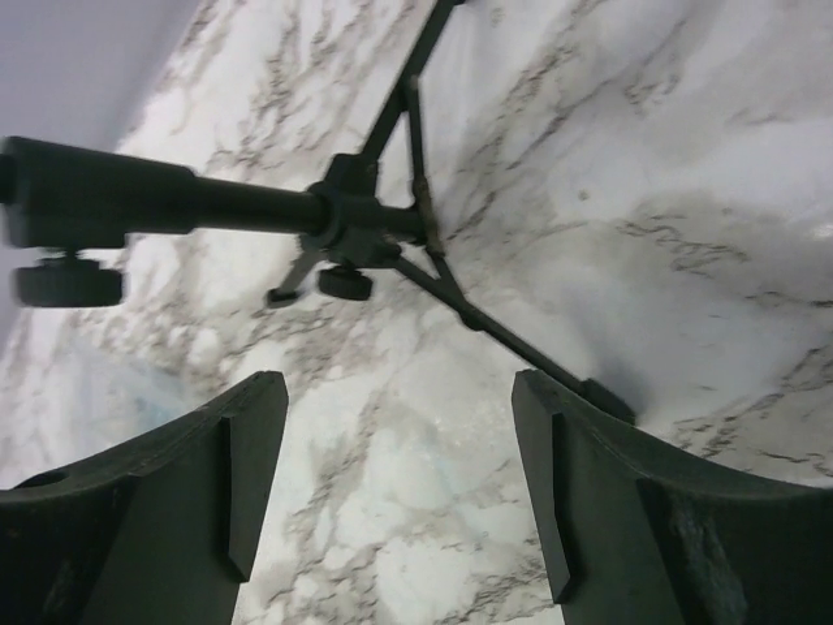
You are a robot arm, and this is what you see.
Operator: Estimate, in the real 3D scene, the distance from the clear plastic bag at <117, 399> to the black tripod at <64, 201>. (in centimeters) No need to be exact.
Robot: Roughly 39 centimetres
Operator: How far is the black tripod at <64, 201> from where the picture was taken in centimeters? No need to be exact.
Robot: Roughly 11 centimetres
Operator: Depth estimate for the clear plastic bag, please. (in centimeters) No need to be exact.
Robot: Roughly 44 centimetres
